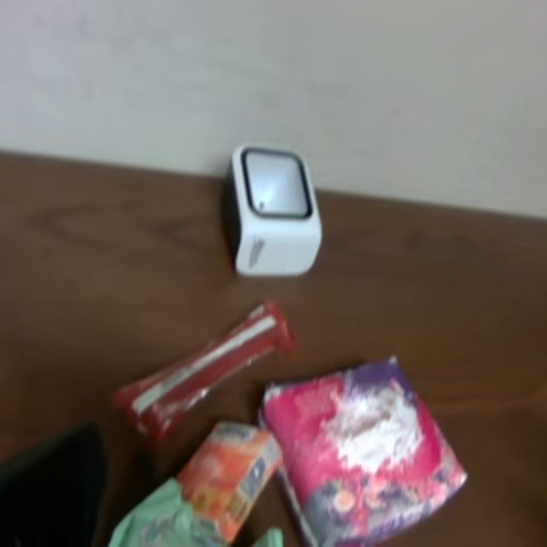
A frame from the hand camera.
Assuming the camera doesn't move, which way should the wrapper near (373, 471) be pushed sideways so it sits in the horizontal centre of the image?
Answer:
left
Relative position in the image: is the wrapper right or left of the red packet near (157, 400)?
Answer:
right
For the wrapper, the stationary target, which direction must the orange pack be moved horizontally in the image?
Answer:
right
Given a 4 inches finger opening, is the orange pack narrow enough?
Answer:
Yep.
